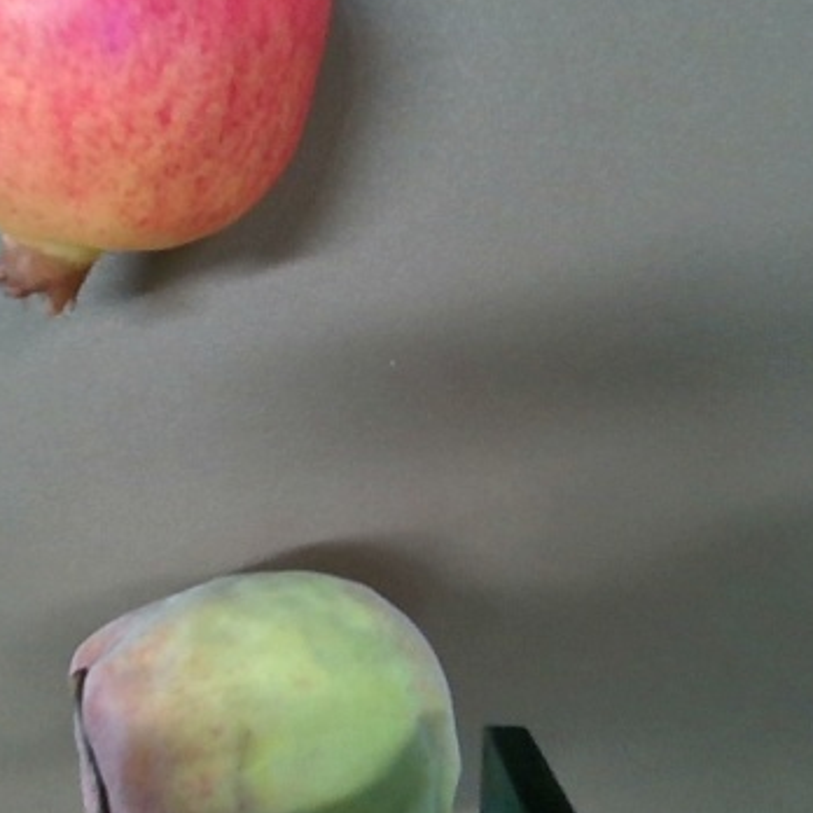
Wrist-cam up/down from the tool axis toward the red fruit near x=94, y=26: up
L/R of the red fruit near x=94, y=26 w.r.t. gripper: left
